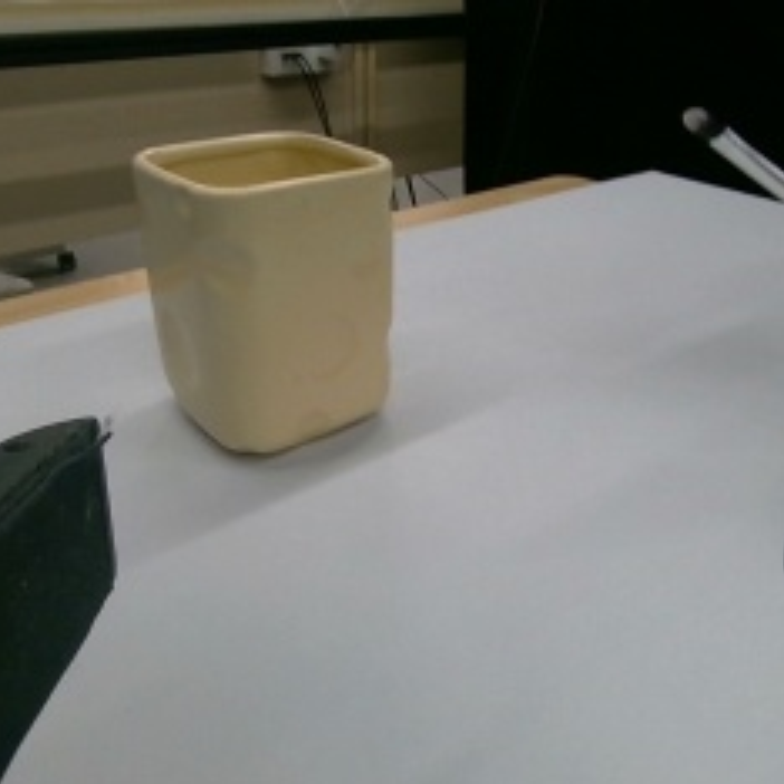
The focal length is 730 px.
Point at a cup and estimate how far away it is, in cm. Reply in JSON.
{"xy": [266, 219], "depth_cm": 24.3}
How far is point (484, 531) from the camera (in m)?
0.259
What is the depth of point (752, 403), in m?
0.333
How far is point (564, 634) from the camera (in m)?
0.219
